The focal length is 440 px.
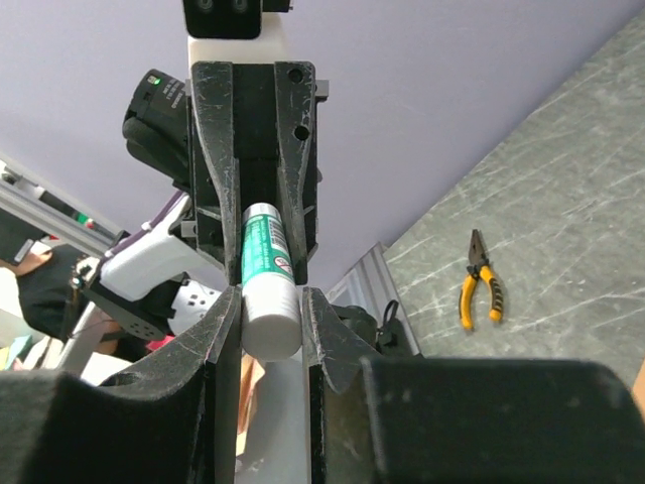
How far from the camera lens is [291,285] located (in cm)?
14.5

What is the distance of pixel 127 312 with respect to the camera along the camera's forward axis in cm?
50.4

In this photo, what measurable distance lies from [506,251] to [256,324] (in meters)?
0.537

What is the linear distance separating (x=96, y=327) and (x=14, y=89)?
49.5 centimetres

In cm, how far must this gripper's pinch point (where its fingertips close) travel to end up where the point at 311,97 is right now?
11.9

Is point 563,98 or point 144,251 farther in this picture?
point 563,98

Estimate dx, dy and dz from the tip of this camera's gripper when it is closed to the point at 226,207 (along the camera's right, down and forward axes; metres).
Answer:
(-0.026, -0.033, 0.037)

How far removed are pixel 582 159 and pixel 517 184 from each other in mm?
88

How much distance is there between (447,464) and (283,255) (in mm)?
135

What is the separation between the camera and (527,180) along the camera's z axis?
640 millimetres

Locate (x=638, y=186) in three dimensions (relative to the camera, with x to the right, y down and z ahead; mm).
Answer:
(349, -62, 503)

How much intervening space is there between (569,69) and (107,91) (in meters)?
0.733

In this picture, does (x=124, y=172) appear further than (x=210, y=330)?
Yes

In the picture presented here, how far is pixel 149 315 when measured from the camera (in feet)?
1.727

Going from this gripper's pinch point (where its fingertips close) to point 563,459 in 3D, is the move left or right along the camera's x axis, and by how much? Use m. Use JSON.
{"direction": "right", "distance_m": 0.031}

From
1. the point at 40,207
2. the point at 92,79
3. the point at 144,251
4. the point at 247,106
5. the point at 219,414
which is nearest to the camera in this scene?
the point at 219,414

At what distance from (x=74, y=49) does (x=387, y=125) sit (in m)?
0.505

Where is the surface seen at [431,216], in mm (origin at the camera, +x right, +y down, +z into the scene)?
(187, -44, 770)

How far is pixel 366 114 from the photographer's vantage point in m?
0.710

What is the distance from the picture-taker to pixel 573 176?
0.578 metres

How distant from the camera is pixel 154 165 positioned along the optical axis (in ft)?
1.096

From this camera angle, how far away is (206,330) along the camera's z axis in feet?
0.329

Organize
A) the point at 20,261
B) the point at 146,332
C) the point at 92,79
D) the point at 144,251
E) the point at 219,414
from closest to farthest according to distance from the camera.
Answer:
the point at 219,414, the point at 144,251, the point at 146,332, the point at 92,79, the point at 20,261

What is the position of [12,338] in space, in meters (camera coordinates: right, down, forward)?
(-2.259, 0.702, 3.024)

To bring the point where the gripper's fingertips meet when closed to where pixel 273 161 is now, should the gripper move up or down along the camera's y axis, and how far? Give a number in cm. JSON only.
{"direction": "up", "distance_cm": 5.9}

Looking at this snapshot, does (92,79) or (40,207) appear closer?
(92,79)

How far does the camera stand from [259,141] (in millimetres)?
221
